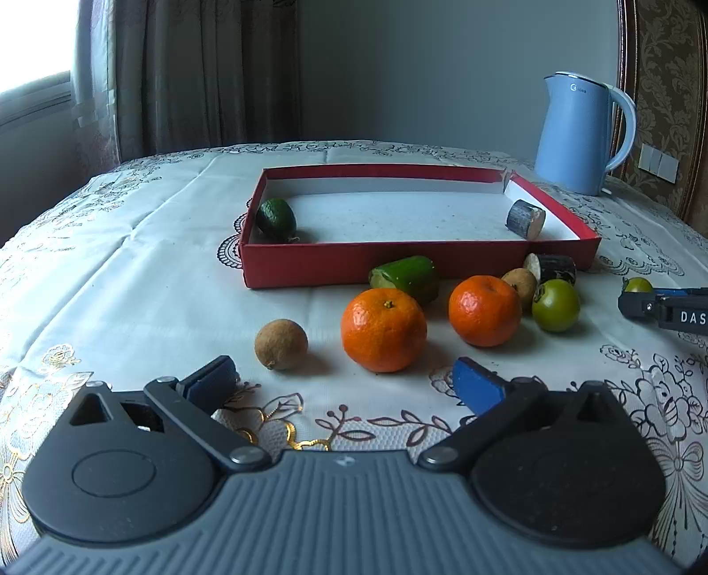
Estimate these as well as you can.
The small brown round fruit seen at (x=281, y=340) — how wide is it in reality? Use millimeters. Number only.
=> 26
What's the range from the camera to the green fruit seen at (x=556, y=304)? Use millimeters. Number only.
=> 175
